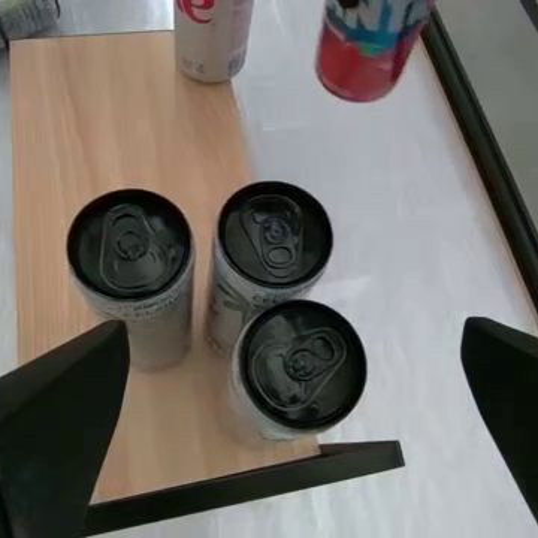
If a waterline drawn on the image rose steadily from its bottom edge, which of the black-topped metal can at (299,360) or the tall can at (212,21) would it reach first? The black-topped metal can.
Drag the red Fanta can at (372,27) horizontally toward the nearest side edge of the frame. Which of its sides is at the front, left or right? Right.
A rope from the camera is just long enough to reach the black-topped metal can at (299,360). Would it reach the tall can at (212,21) too? No.
Sweeping the tall can at (212,21) farther from the red Fanta can at (372,27): fingers go on which side of the tall can at (212,21), right or left, in the camera view? Right.
If a gradient fades the image to black at its bottom edge, which of the red Fanta can at (372,27) or the black-topped metal can at (299,360) would be dimmed more? The black-topped metal can.
A curtain drawn sideways across the camera's view hides the tall can at (212,21) sooner than the black-topped metal can at (299,360). Was it drawn from the right or left? Left.
